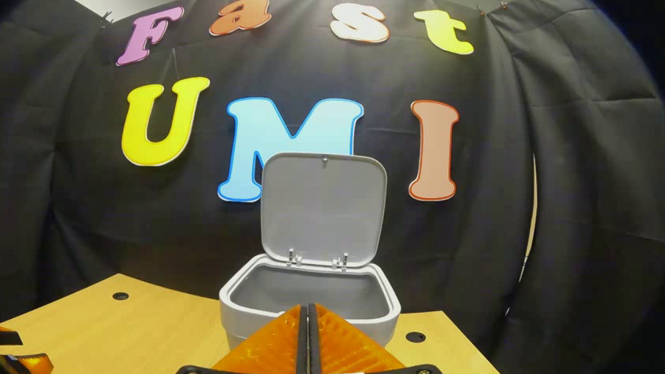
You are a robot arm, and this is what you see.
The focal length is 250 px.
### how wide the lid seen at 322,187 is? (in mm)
about 187 millimetres

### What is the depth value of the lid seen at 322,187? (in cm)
about 36.6 centimetres

